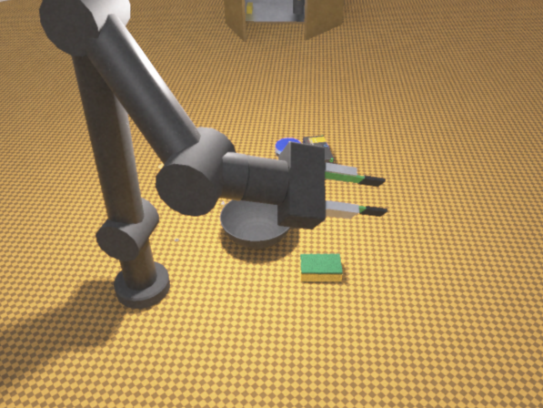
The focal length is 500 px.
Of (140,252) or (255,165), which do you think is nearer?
(255,165)

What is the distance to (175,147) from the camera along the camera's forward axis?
72.8 cm

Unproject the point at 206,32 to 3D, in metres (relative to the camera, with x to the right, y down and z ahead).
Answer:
(-0.319, -0.847, 2.470)

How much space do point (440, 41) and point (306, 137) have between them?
1.179 metres

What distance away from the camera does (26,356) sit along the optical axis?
1030 millimetres

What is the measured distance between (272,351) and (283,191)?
0.420 metres

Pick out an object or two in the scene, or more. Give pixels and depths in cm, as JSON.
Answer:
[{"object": "sponge", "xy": [320, 267], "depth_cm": 117.7}, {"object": "bowl", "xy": [252, 224], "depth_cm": 133.8}]

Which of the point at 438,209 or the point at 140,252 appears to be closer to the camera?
the point at 140,252

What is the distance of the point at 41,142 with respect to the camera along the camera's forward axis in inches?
66.26

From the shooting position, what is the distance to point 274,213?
1337 mm

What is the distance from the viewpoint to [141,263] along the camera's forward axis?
1.077 m

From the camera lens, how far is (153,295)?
1113 millimetres

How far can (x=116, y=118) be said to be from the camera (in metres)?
0.857

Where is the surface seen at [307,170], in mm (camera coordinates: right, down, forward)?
(57, -52, 789)

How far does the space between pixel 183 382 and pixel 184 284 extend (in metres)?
0.256

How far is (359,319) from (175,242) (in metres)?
0.505

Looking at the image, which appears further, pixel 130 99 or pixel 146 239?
pixel 146 239

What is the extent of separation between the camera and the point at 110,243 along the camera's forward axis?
40.05 inches
